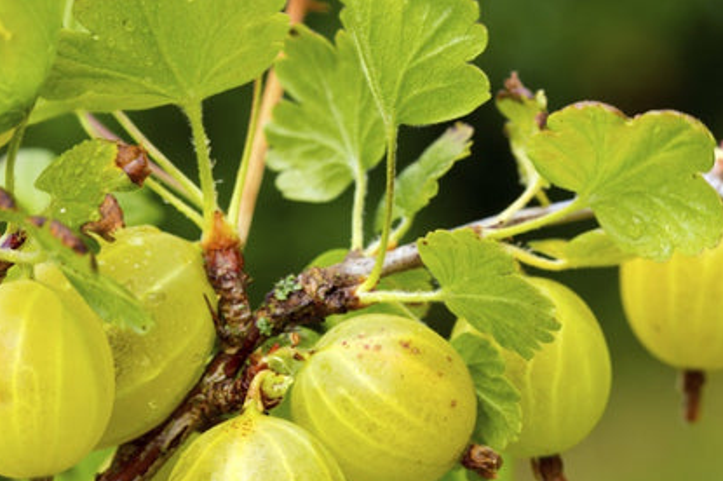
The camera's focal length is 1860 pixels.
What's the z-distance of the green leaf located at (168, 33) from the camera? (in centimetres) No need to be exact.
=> Somewhere near 19 centimetres.
